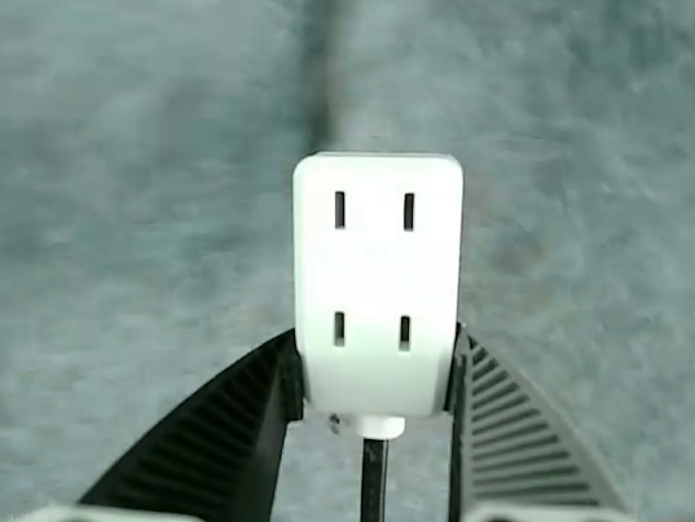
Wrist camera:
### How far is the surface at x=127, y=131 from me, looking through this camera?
133 mm.

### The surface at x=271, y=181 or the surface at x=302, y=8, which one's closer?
The surface at x=302, y=8.

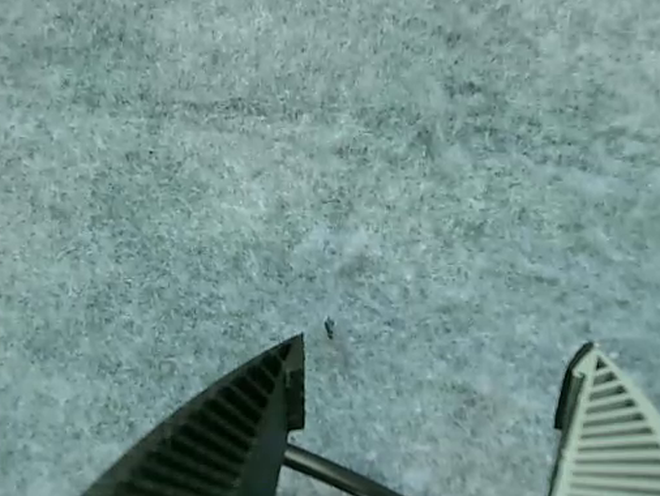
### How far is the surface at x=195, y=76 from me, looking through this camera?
170 mm.

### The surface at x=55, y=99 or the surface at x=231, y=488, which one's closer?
The surface at x=231, y=488.

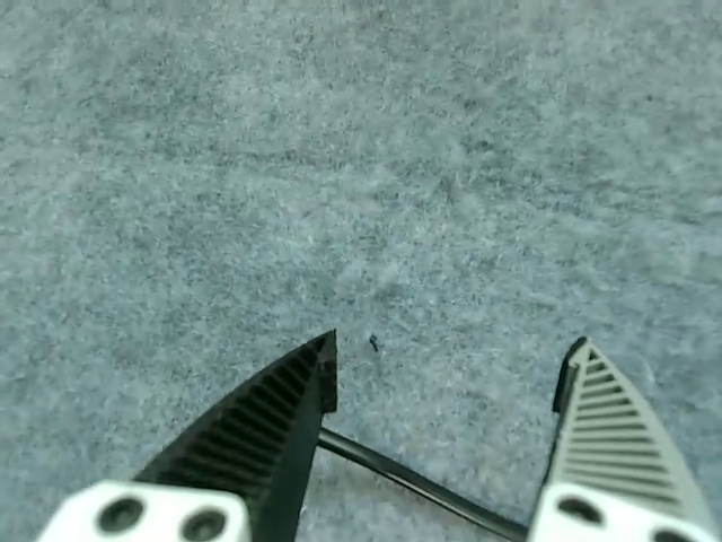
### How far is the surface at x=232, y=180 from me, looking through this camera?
173 mm.

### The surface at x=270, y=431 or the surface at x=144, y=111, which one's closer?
The surface at x=270, y=431.

